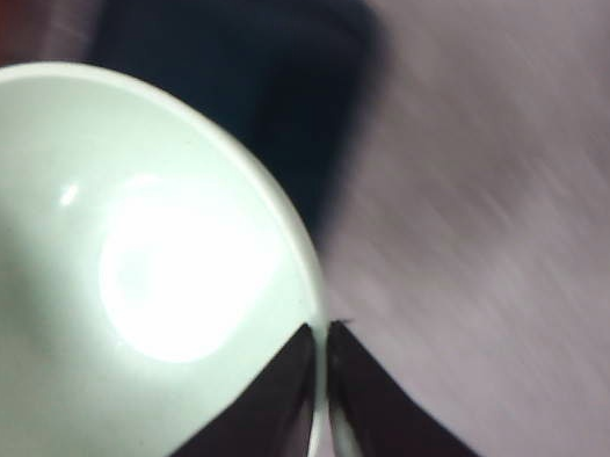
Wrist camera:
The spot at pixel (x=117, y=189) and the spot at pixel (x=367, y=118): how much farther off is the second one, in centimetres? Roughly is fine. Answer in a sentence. The spot at pixel (x=367, y=118) is 10cm farther back.
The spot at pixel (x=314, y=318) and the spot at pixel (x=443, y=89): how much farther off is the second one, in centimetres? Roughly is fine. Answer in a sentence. The spot at pixel (x=443, y=89) is 14cm farther back.
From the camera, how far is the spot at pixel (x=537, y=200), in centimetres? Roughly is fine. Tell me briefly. Maybe 24cm.
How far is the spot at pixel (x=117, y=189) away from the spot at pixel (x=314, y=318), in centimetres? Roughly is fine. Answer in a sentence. That's roughly 8cm.
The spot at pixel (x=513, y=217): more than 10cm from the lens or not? yes
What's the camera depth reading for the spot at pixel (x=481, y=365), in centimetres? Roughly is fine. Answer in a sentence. The spot at pixel (x=481, y=365) sits about 25cm away.
